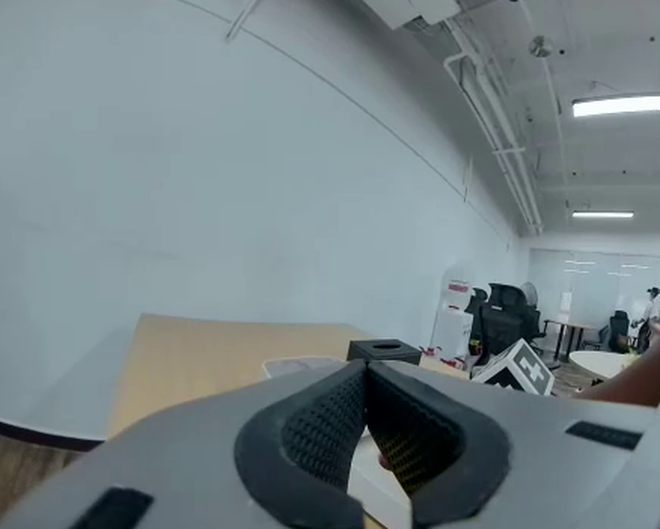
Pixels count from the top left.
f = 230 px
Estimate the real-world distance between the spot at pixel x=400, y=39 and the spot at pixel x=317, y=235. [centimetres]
They're about 192.0 cm apart.
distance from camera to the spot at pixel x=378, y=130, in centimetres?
136.8 cm, roughly.
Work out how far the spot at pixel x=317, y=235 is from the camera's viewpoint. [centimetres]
The camera is 119.5 cm from the spot at pixel x=317, y=235.
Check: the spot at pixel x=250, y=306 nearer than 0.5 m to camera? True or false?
False.
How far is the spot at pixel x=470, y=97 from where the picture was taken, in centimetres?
138.0 cm, roughly.
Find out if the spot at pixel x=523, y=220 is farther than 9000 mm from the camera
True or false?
False.
